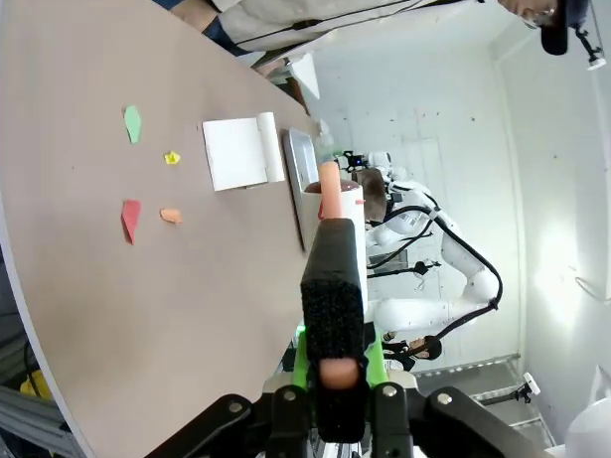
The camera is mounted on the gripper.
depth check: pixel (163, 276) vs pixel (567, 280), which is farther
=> pixel (567, 280)
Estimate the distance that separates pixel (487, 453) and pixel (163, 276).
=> 13.7 inches
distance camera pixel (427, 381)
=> 155.7 inches
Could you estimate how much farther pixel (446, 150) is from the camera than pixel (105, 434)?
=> 139.9 inches
